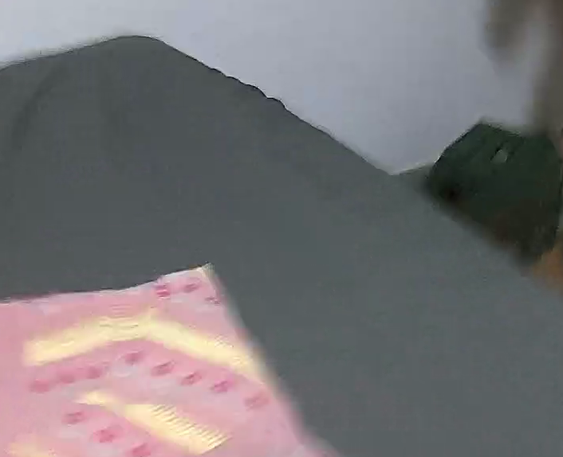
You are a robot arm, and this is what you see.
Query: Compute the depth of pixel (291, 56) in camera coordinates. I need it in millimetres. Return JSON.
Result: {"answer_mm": 857}
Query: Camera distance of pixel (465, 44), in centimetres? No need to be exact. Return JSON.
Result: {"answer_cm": 107}
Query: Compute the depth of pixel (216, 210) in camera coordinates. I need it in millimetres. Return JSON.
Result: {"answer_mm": 391}
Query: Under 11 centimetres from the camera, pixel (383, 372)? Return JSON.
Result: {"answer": false}
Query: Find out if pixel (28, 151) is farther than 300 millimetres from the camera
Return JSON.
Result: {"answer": true}
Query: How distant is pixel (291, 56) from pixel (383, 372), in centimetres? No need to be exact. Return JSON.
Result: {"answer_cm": 66}
